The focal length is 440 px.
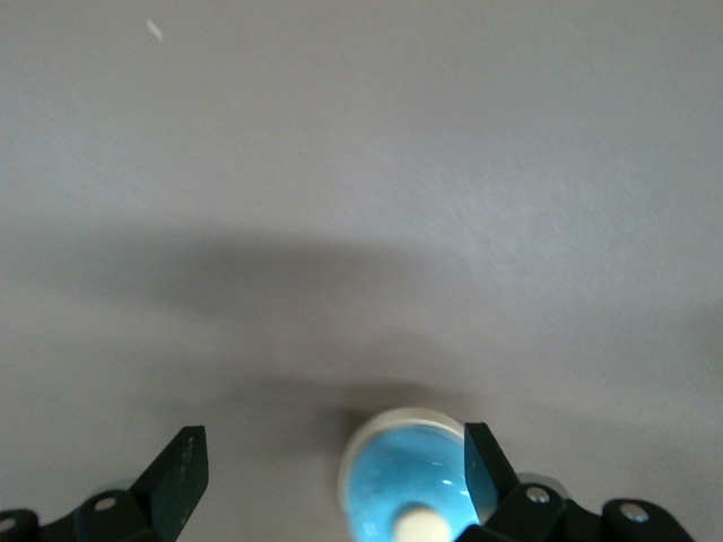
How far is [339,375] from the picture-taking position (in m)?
0.195

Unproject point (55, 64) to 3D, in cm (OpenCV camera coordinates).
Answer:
(-13.6, -9.2, 19.1)

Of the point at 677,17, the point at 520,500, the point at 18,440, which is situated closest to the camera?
the point at 520,500

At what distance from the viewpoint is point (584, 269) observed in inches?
7.39

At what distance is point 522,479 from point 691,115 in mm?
173

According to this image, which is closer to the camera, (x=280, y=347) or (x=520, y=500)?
(x=520, y=500)

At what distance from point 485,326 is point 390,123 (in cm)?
9.7

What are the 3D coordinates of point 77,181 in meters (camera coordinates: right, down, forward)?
(-0.128, -0.041, 0.194)

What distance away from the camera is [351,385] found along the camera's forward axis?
0.195m

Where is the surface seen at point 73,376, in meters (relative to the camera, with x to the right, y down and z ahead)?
(-0.133, 0.048, 0.199)

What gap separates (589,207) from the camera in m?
0.186

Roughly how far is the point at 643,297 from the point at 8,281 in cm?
28.3

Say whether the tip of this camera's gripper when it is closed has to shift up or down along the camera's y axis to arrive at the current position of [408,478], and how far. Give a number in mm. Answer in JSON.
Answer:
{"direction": "down", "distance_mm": 18}

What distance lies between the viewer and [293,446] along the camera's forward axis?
19.7 centimetres

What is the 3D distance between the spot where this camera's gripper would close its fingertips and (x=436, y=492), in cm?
4.4

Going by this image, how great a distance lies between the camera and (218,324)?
195mm

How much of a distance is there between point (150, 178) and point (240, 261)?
0.177 feet

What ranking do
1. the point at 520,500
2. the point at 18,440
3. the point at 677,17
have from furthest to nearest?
the point at 18,440
the point at 677,17
the point at 520,500

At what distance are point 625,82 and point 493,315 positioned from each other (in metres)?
0.113

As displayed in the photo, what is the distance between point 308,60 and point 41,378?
0.618ft

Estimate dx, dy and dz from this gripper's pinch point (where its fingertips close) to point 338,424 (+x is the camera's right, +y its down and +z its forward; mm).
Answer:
(-1, 8, 32)

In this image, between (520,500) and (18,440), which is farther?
(18,440)

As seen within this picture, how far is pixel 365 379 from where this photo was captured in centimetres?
19.5

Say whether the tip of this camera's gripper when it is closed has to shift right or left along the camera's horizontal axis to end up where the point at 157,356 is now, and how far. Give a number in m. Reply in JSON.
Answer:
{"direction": "left", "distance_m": 0.083}

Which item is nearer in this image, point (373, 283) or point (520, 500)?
point (520, 500)

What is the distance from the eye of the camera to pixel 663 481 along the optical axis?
19.3cm

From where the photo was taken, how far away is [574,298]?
0.189 metres
